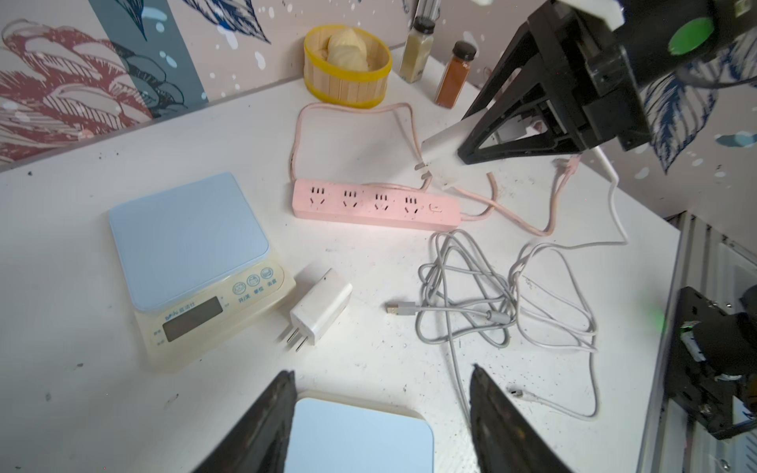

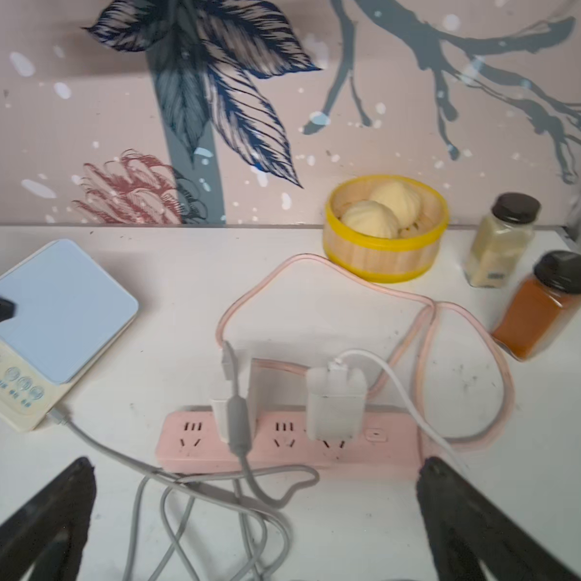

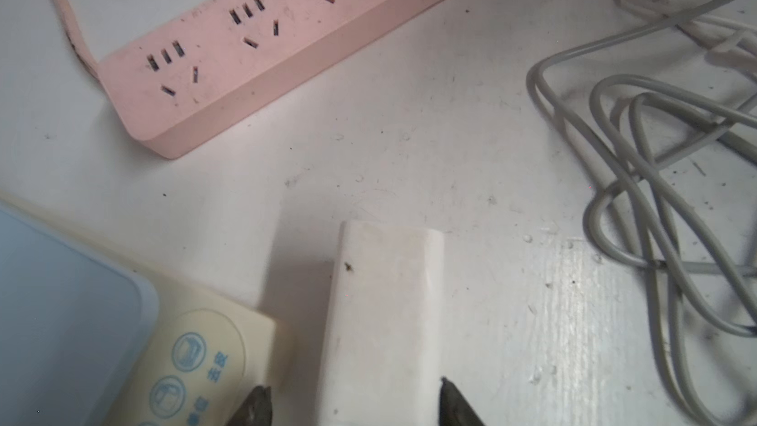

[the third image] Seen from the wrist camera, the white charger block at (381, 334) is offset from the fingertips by 0.008 metres to the right.
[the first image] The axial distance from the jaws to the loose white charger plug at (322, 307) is 0.129 metres.
